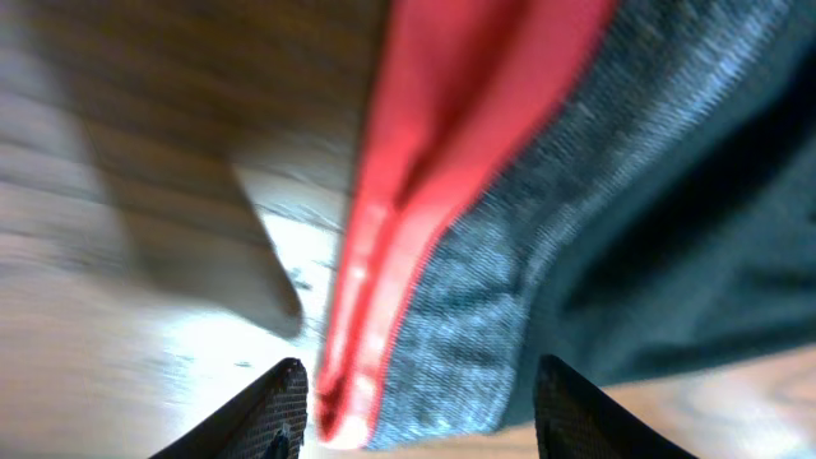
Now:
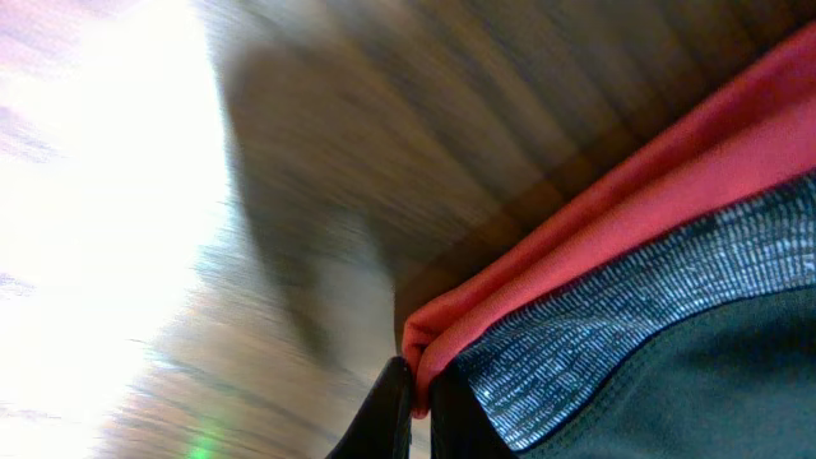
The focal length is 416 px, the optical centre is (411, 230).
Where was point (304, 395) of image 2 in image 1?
out of view
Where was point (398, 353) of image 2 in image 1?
on the gripper
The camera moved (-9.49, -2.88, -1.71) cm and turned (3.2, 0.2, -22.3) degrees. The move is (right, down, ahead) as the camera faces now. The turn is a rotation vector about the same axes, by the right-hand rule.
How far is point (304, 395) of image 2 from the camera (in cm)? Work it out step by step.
In image 1: out of view, so can't triangulate
Depth ≈ 10.7 cm
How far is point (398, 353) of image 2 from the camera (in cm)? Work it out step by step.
In image 1: it moves with the camera, so can't triangulate
Depth ≈ 10.1 cm
